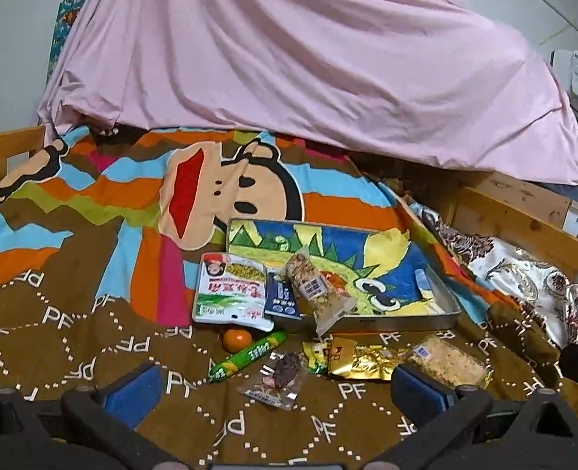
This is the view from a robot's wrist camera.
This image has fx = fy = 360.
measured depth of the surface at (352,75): 83 centimetres.
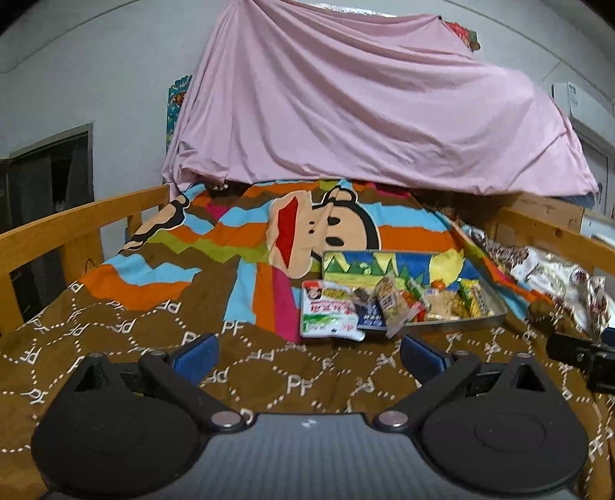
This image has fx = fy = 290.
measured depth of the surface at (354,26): 85 centimetres.
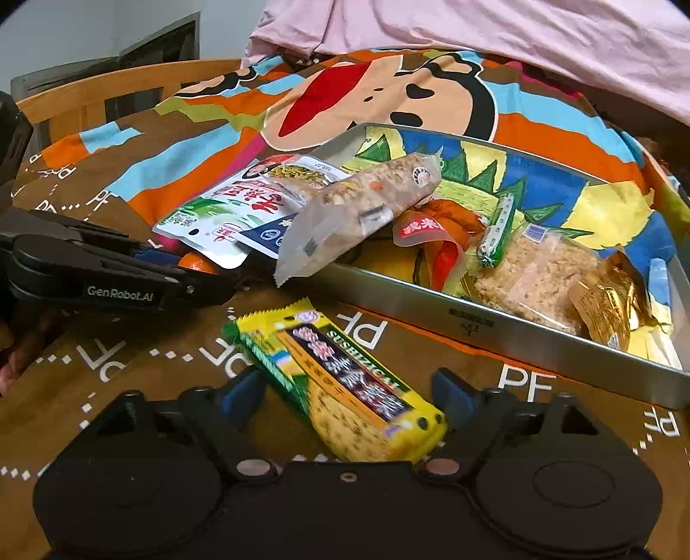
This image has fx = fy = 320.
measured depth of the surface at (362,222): 14 centimetres.
